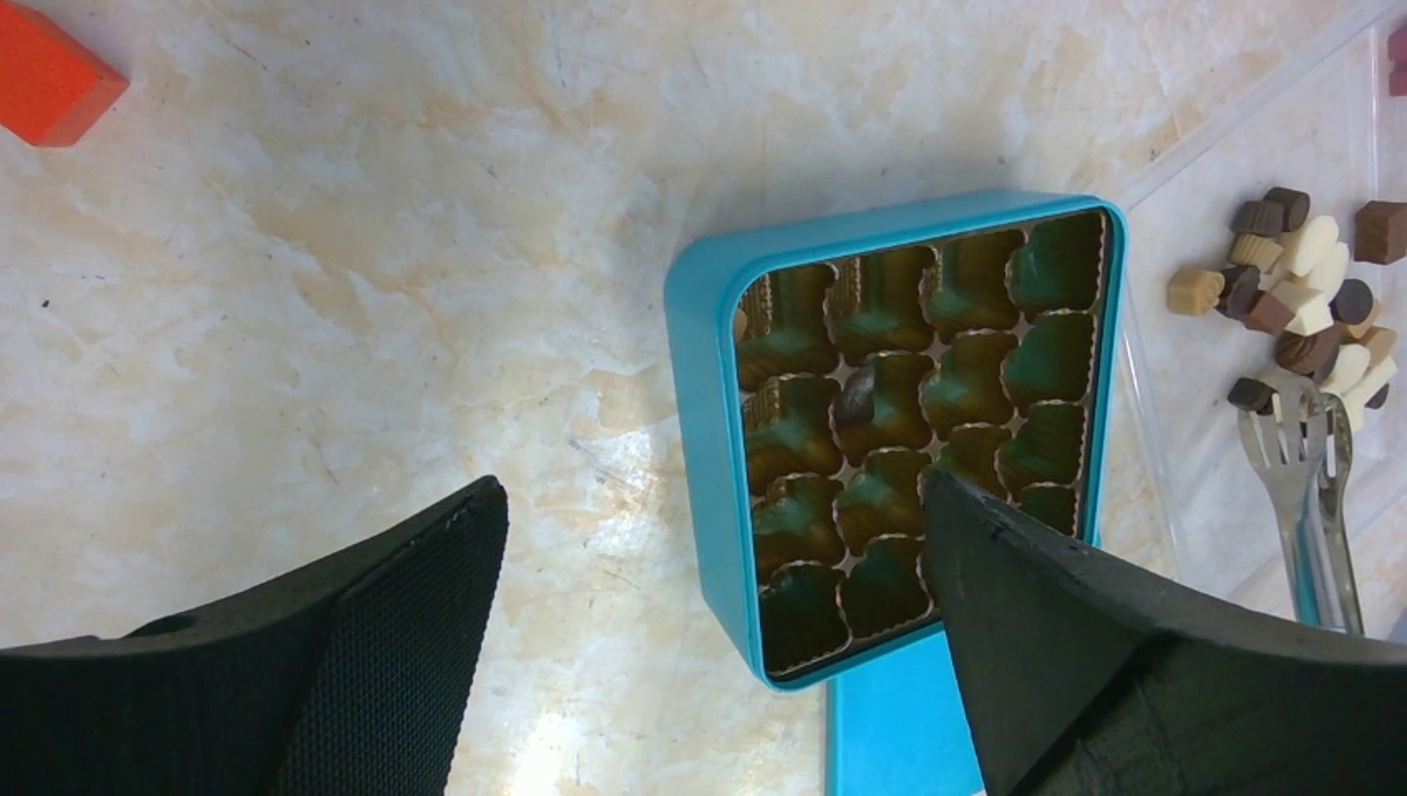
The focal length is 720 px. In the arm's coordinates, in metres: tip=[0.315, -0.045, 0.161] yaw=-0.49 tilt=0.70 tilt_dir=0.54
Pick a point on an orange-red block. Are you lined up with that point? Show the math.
Orange-red block: pixel (48, 75)
Going straight down, the gripper lands at: (566, 351)
Error right in the image ~ -0.135 m
Error up in the image ~ 0.090 m
Image right, in the arm's axes = (cos(yaw), sin(yaw)) = (cos(-0.49), sin(-0.49)) = (0.882, -0.471)
Image up, in the arm's axes = (-sin(yaw), cos(yaw)) = (0.471, 0.882)
Move = error right * image right + error up * image up = -0.135 * (0.882, -0.471) + 0.090 * (0.471, 0.882) = (-0.077, 0.143) m
New position = tip + move = (0.315, -0.045) + (-0.077, 0.143) = (0.238, 0.098) m
Length of the move = sqrt((-0.077)**2 + 0.143**2) = 0.162 m
Lined up (within 0.02 m)? 0.162 >= 0.02, so no
